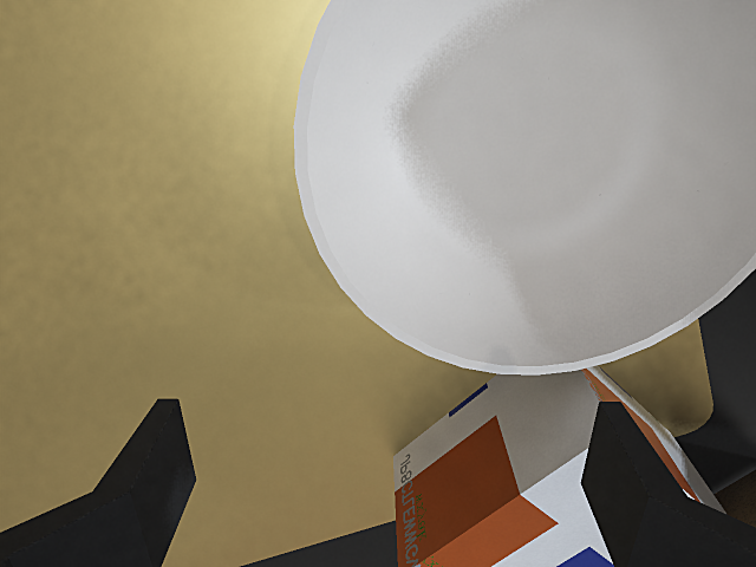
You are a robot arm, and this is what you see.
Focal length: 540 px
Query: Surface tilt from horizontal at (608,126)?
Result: 0 deg
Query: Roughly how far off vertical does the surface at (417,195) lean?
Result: 59 deg
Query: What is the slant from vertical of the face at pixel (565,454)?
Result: 1 deg
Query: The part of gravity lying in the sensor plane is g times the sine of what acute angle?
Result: 27 deg
